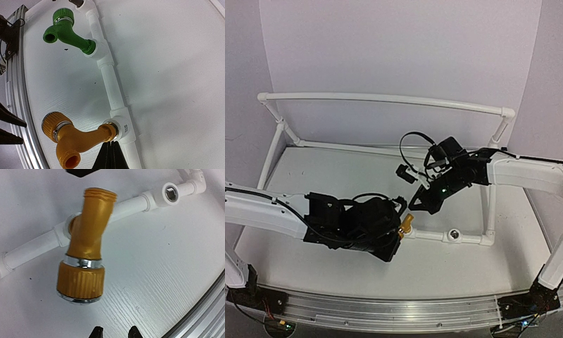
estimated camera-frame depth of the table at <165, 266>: 24 cm.
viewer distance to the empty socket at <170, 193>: 22 cm.
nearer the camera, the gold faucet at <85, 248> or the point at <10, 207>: The gold faucet at <85, 248>.
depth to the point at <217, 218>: 29 cm.
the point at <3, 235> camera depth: 21 cm.
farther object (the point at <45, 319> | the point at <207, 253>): The point at <207, 253>.
